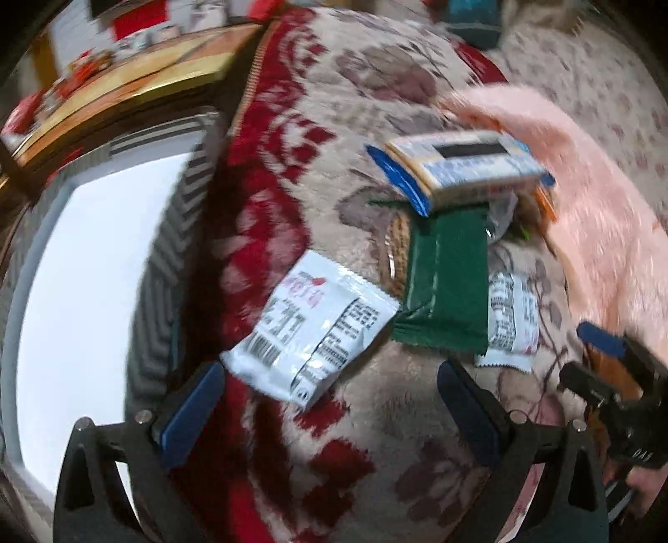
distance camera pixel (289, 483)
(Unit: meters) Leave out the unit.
0.108
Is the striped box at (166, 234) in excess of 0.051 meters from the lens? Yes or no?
Yes
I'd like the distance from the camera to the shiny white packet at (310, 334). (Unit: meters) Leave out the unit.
0.121
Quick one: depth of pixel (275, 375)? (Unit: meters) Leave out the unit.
0.115
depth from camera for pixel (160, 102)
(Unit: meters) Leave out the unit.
0.295
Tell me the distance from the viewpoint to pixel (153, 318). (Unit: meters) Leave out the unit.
0.096
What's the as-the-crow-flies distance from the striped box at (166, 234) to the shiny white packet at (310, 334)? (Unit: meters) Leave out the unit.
0.091
